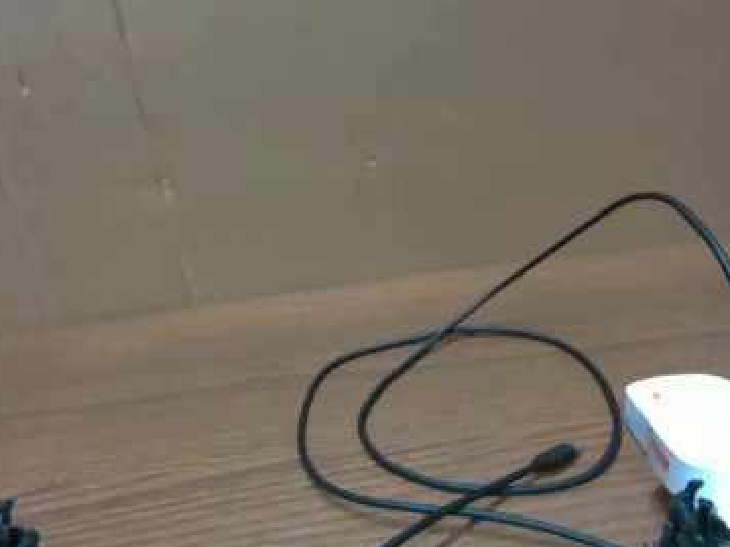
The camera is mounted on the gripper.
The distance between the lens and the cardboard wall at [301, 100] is 57.3 cm.
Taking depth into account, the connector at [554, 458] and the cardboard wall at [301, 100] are 36.3 cm apart.
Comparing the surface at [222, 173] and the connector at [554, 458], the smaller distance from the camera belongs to the connector at [554, 458].
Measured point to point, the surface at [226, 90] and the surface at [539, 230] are 31.0 cm apart.
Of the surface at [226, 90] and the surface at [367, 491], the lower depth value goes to the surface at [367, 491].
